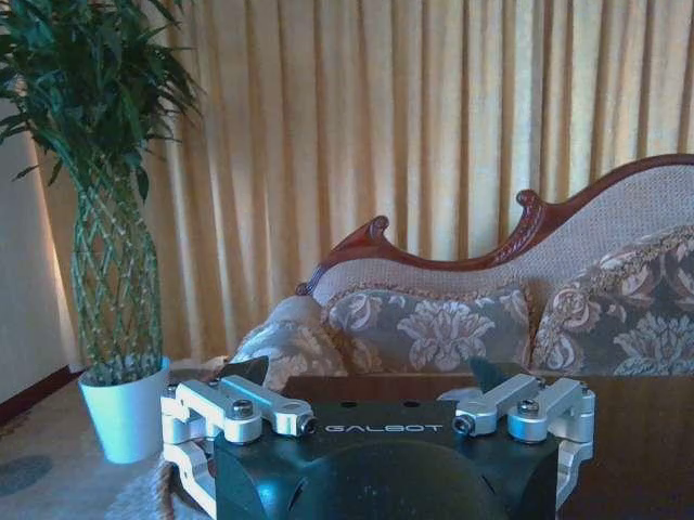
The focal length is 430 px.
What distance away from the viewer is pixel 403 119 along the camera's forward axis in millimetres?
2076

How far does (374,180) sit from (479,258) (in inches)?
28.73

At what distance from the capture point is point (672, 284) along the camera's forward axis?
4.348 feet

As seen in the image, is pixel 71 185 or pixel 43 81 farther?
pixel 71 185

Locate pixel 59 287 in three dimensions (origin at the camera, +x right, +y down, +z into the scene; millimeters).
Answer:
(-1615, 126, 2360)

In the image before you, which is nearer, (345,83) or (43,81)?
(43,81)

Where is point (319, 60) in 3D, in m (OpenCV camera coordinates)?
(-0.143, -0.990, 2.051)

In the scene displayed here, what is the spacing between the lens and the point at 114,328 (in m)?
1.65

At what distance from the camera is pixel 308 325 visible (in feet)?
4.56

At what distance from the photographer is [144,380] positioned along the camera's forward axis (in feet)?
5.38

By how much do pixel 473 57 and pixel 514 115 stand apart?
332 mm

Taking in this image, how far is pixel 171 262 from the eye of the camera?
7.515ft

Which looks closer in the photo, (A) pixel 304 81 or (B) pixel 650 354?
(B) pixel 650 354

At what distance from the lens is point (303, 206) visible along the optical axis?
86.81 inches

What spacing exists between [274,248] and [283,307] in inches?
28.63

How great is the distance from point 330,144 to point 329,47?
0.45 metres

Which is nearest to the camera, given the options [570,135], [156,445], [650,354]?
[650,354]

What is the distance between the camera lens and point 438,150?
2.09m

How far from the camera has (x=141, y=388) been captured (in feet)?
5.36

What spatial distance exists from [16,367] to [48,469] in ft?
2.32

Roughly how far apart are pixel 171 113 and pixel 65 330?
4.506ft

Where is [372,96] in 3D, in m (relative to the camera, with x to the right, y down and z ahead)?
(0.114, -0.817, 2.066)

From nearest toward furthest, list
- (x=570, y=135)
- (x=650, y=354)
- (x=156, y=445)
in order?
(x=650, y=354)
(x=156, y=445)
(x=570, y=135)
